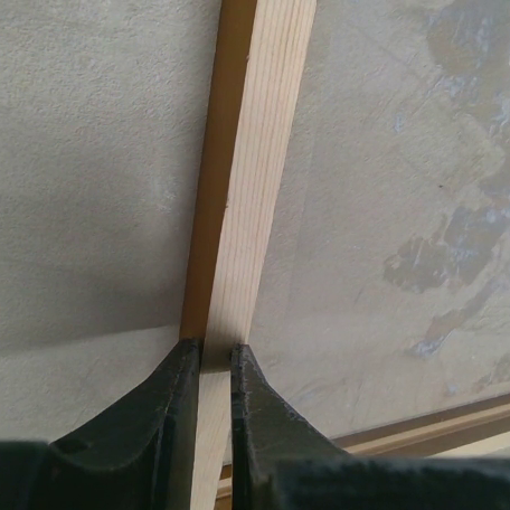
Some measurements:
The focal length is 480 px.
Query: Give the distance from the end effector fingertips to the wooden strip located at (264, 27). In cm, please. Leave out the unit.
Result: 9.1
